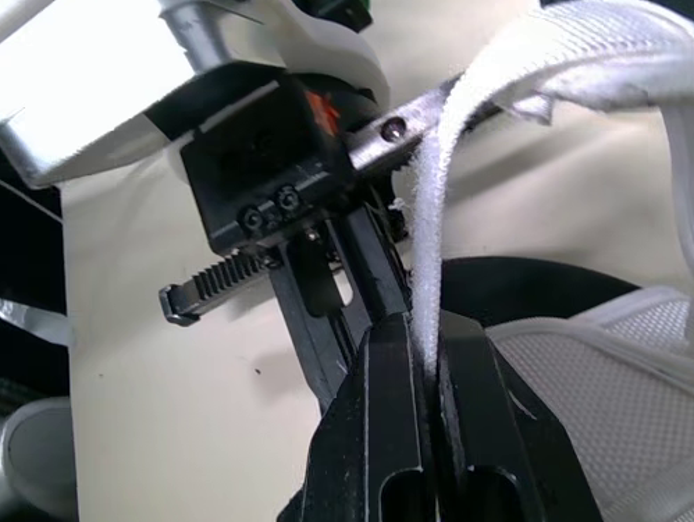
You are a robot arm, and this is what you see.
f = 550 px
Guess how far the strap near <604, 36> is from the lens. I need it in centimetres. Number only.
7.0

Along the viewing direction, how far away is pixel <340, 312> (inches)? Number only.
5.6

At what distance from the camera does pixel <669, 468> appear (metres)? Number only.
0.098

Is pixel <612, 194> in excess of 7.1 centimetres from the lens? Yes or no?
Yes.

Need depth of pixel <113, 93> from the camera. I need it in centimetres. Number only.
7.7

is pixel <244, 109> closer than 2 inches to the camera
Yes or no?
No.

